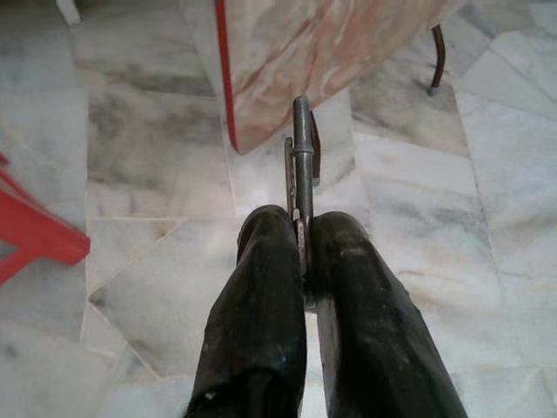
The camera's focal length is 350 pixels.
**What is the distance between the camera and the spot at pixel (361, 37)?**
52.3cm

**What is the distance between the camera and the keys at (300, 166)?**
10.3cm

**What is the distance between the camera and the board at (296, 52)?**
43.7cm

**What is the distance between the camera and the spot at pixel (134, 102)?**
85.5cm

